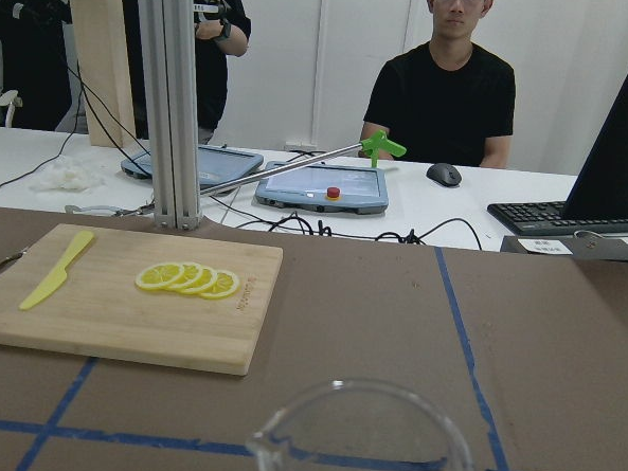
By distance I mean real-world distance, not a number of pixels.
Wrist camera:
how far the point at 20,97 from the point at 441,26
~2.06 m
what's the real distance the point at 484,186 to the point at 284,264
~0.79 m
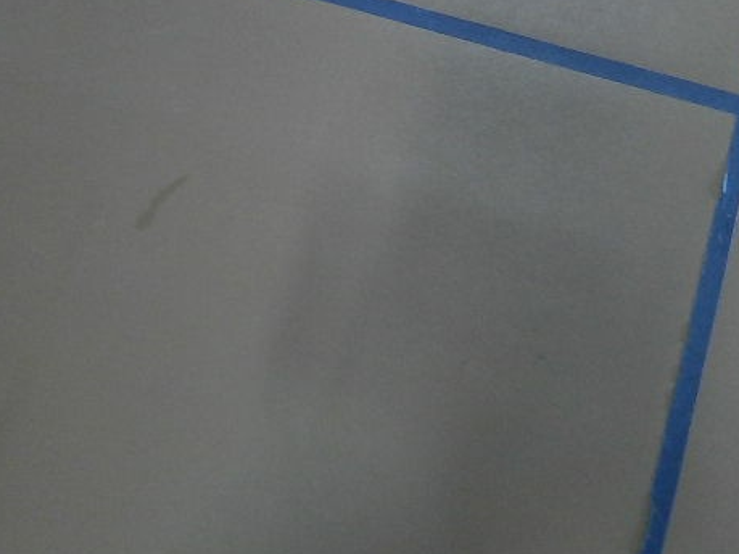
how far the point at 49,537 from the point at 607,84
~0.32 m
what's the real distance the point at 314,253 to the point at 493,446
~0.11 m
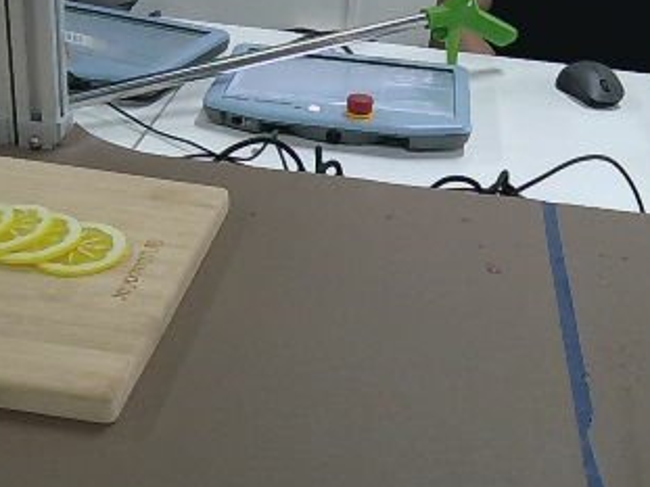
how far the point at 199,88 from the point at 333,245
~0.56 m
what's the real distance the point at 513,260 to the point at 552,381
~0.14 m
